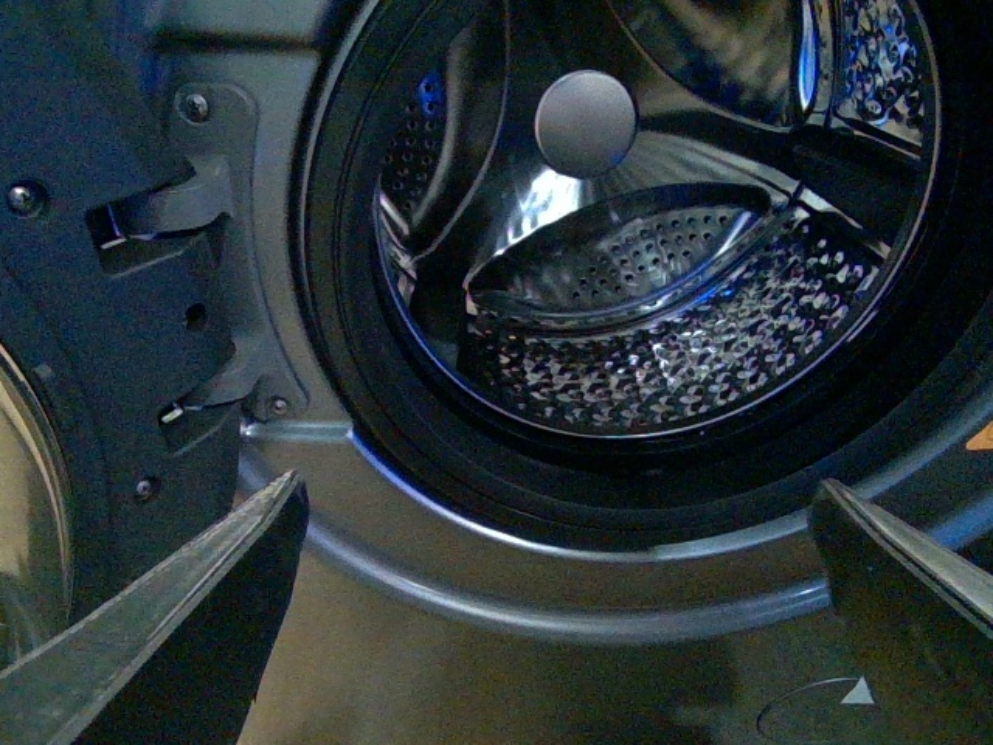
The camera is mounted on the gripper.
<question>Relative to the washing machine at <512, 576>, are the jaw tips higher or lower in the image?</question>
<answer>higher</answer>
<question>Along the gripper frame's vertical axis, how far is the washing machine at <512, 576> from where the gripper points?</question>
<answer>down by 9.2 in</answer>
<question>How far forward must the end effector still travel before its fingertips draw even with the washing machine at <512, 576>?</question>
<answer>7.8 in</answer>
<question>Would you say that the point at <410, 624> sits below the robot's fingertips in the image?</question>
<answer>yes</answer>
